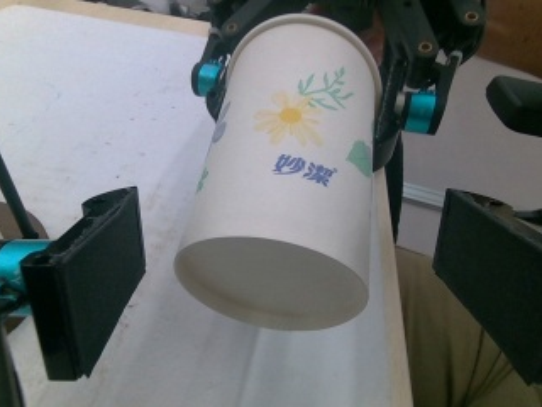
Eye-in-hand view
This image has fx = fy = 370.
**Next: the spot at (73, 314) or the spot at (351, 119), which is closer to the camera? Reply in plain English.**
The spot at (73, 314).

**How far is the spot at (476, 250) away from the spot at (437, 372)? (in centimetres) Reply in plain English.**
It's about 26.6 centimeters.

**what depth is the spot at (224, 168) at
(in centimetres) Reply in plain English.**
It's 11.0 centimeters away.

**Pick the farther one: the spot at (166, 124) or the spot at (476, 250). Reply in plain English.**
The spot at (166, 124) is the farther one.

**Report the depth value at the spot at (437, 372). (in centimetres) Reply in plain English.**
It's roughly 30.2 centimeters from the lens.

